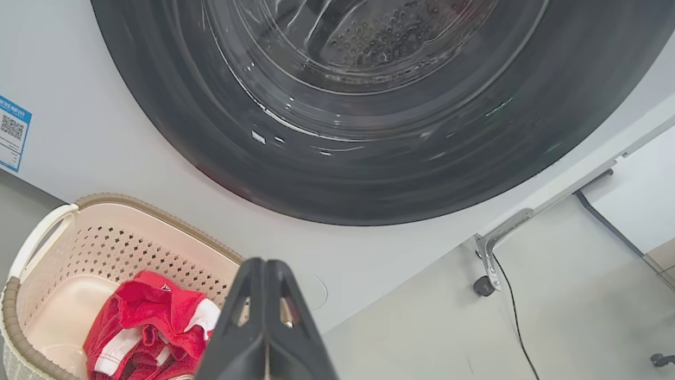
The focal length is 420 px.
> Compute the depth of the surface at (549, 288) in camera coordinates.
Estimated at 164.3 cm.
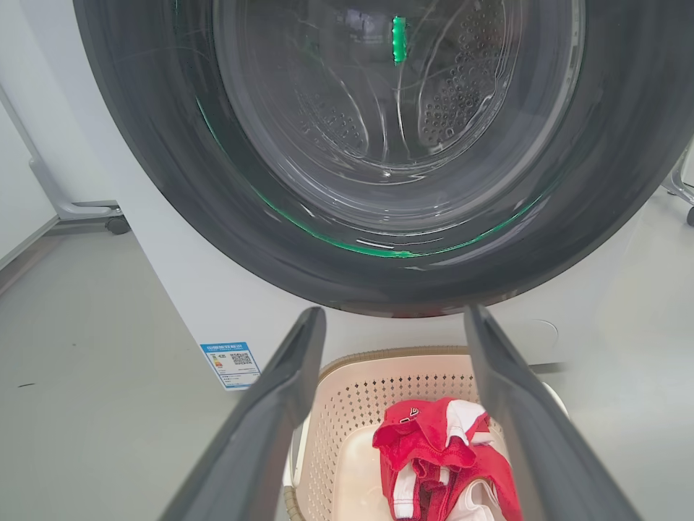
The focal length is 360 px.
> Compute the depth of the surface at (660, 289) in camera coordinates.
Estimated at 65.5 cm.
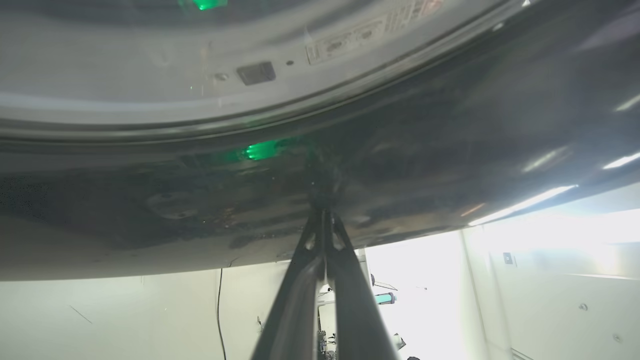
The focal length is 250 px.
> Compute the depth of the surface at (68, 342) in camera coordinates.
Estimated at 40.7 cm.
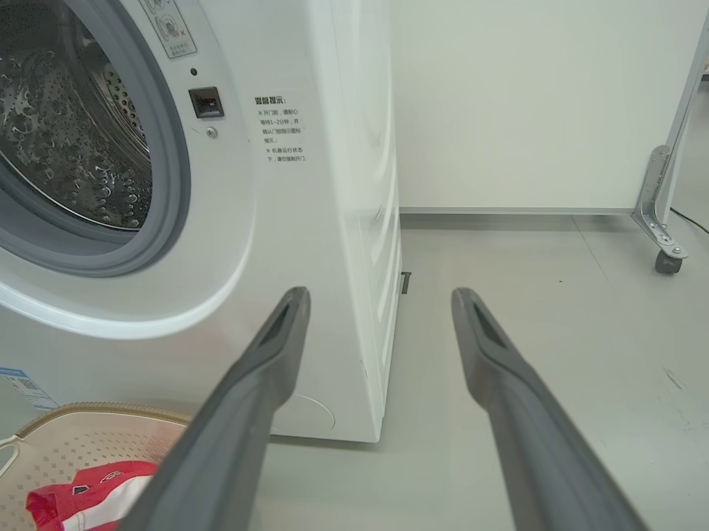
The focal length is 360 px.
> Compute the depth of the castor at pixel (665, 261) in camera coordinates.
Estimated at 70.5 cm.
